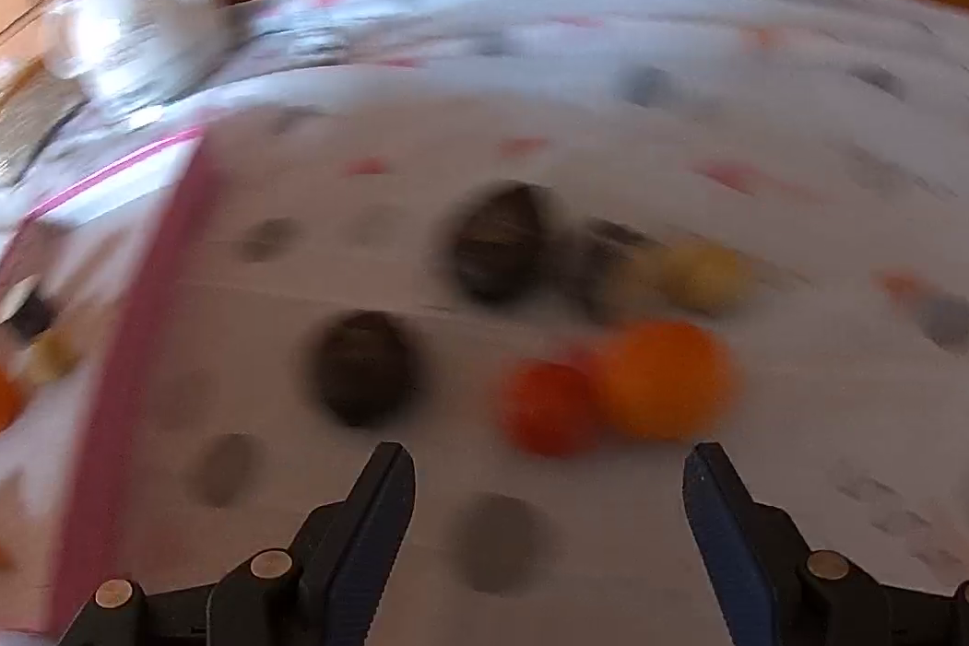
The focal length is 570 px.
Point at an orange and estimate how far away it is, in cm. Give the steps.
Position in the image: (664, 375)
Endpoints: (596, 380), (732, 380)
Span in pixels = 732 - 596 = 136 px
Actual span ≈ 3.9 cm
Depth = focal length * actual span / span in pixels = 570 * 3.9 / 136 = 16.3 cm
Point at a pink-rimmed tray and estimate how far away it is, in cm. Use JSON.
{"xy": [106, 242], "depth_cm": 28.1}
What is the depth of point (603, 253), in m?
0.19
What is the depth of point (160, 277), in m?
0.23
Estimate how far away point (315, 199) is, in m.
0.27
